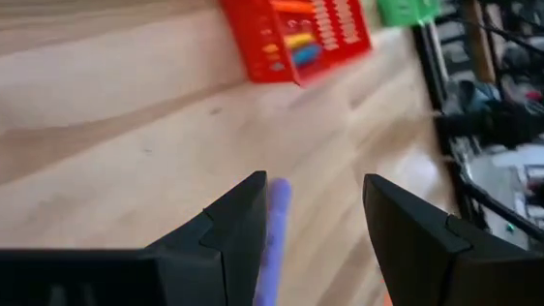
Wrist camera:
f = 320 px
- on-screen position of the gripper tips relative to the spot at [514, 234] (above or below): above
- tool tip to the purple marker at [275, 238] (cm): 16.2
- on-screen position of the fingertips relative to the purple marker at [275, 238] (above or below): above
